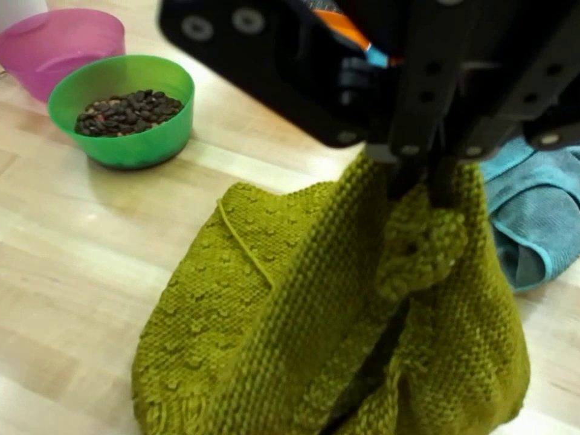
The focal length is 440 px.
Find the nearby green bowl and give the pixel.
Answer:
(135, 147)

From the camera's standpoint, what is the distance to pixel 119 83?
1.597 ft

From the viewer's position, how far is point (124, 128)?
0.444 meters

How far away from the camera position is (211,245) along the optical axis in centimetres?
37.2

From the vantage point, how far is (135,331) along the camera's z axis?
351 millimetres
